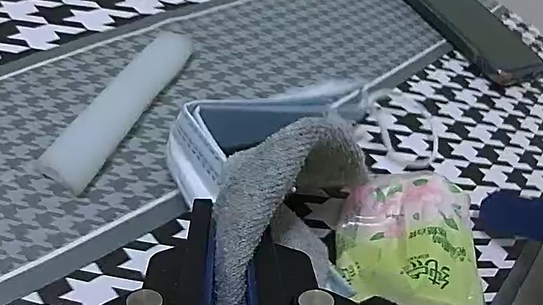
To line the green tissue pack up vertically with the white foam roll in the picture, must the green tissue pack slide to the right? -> No
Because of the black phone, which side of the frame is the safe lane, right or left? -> Left
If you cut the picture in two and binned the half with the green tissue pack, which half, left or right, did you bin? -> Right
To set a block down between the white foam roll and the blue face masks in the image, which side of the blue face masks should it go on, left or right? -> Left
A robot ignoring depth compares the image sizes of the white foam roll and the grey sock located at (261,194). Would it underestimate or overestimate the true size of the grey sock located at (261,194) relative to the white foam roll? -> Overestimate
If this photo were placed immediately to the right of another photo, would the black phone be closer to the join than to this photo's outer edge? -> No
